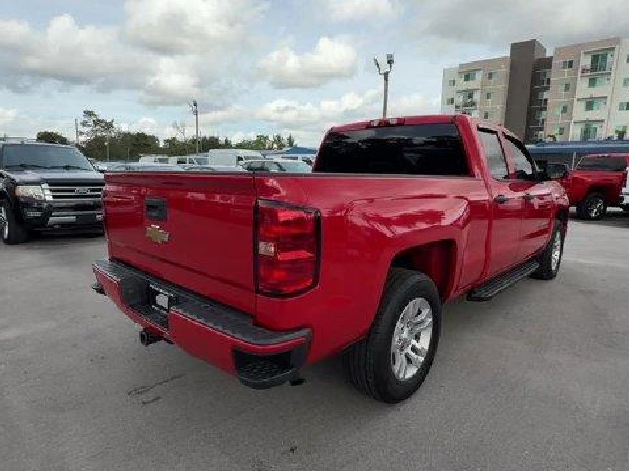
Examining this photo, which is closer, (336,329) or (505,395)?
(336,329)

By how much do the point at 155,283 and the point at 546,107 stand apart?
66385 millimetres

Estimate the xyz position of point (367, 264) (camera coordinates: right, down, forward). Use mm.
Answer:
(268, 149, 2264)

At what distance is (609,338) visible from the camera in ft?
13.0

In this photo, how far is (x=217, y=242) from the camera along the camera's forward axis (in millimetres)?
2168

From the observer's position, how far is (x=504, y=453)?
2.38m

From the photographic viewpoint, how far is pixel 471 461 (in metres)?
2.31

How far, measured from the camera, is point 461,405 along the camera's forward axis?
9.27 feet

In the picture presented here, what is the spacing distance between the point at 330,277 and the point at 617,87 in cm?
6106

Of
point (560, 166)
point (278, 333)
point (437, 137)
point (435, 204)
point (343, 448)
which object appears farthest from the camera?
point (560, 166)

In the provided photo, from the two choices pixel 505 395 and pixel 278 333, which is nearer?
pixel 278 333

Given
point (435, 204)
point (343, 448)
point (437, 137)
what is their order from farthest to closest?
1. point (437, 137)
2. point (435, 204)
3. point (343, 448)

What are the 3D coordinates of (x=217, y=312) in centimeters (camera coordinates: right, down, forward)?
(-50, 39, 221)

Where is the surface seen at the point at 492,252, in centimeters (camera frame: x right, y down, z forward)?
(144, 14, 366)

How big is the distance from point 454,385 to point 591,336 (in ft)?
5.71

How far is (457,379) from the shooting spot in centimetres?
315

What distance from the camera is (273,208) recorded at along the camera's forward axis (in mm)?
1906

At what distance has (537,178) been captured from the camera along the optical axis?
445cm

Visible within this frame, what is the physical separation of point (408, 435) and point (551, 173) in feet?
11.0

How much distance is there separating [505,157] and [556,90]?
60.7 m

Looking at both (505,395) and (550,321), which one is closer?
(505,395)

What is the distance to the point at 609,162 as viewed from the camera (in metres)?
13.2

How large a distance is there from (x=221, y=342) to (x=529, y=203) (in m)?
3.51
